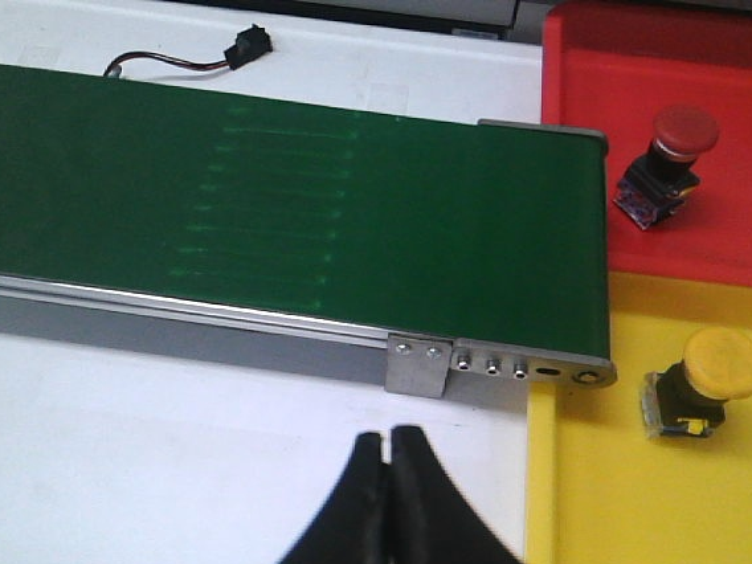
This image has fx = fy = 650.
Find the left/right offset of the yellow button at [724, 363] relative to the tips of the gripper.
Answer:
16.0 centimetres to the right
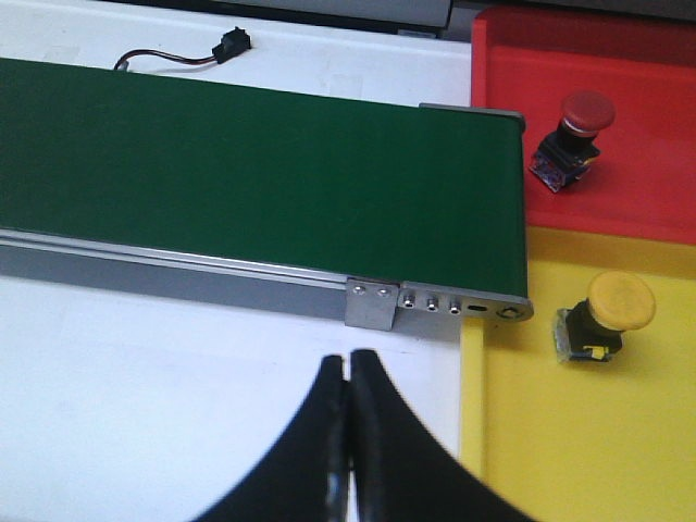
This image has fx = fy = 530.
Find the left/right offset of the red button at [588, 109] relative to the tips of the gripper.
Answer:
17.5 centimetres to the right
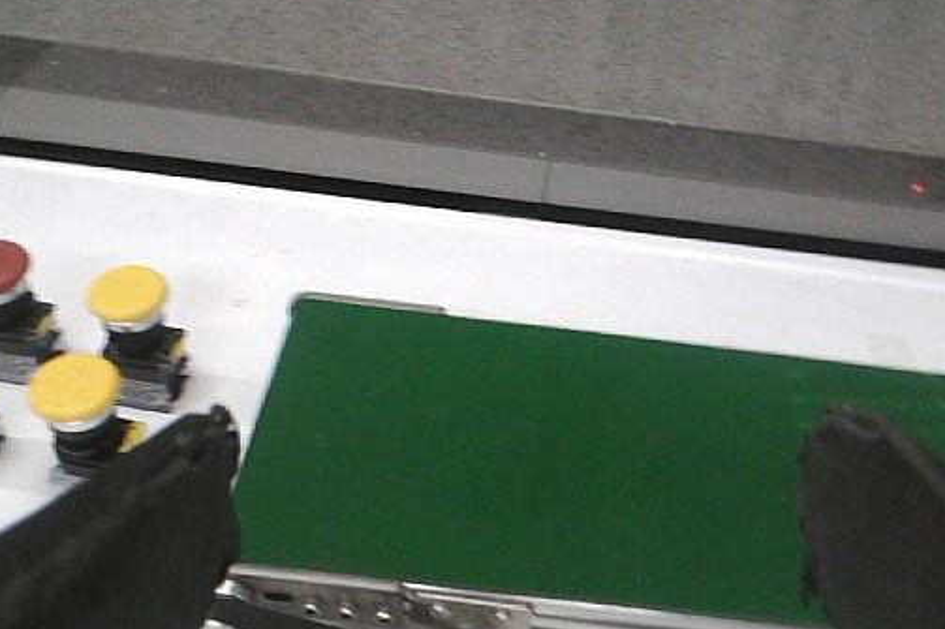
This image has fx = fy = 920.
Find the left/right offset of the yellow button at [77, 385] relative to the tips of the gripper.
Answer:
19.5 centimetres to the left
